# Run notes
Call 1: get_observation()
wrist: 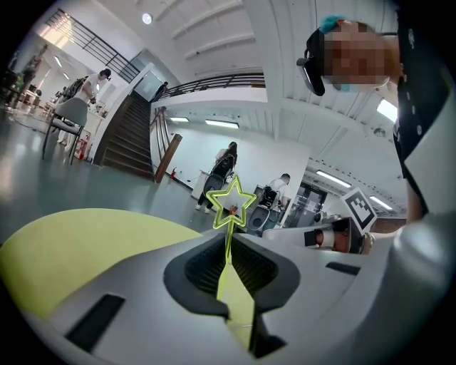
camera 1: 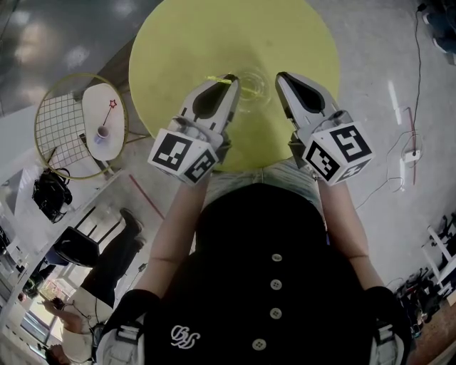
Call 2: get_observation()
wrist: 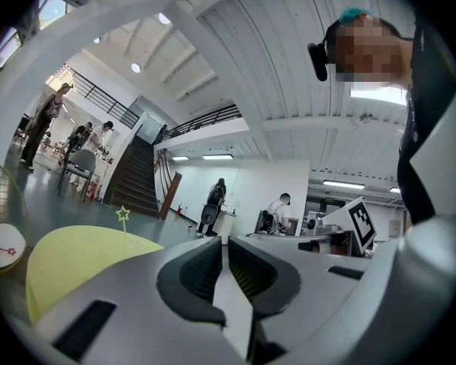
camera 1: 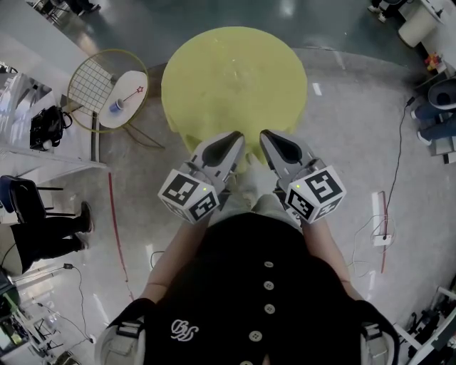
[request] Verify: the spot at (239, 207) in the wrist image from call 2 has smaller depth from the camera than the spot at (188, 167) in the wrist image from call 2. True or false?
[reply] true
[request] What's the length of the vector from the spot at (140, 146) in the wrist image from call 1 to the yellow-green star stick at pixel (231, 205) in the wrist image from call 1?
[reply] 2.90 m
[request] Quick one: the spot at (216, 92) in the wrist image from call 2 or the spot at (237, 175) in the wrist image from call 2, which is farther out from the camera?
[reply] the spot at (216, 92) in the wrist image from call 2
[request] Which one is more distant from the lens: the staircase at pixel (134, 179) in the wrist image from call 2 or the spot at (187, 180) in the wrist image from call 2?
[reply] the spot at (187, 180) in the wrist image from call 2
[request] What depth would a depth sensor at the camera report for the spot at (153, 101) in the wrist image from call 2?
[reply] 4.84 m
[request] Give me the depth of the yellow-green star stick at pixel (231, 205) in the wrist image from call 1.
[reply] 2.81 m
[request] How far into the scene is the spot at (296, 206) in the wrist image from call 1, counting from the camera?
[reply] 4.40 m
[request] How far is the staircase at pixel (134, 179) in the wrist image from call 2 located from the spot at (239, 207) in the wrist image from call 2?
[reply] 3.09 m
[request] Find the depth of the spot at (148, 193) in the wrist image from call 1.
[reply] 1.58 m
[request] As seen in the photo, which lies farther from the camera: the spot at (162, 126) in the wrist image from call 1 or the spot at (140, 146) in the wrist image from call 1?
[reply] the spot at (162, 126) in the wrist image from call 1
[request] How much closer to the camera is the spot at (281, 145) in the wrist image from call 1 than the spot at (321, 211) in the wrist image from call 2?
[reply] 1.24 m
